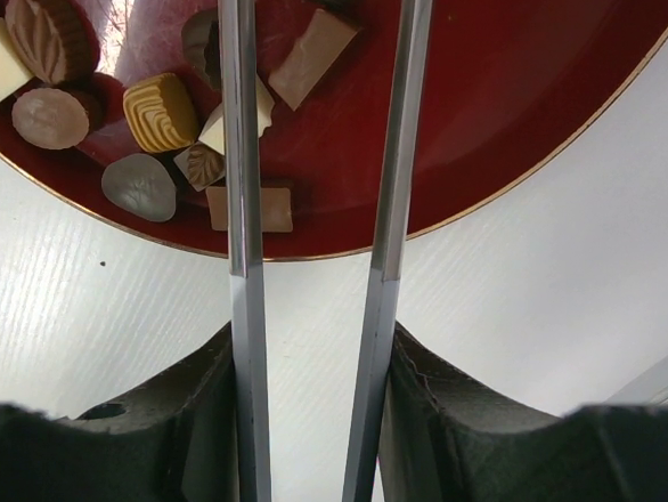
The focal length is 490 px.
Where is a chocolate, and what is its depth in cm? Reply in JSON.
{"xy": [43, 19], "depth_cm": 18.3}
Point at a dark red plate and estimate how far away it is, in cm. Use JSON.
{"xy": [539, 49], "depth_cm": 18.1}
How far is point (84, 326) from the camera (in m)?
0.287
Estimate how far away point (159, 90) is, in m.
0.181
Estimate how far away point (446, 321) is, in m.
0.255
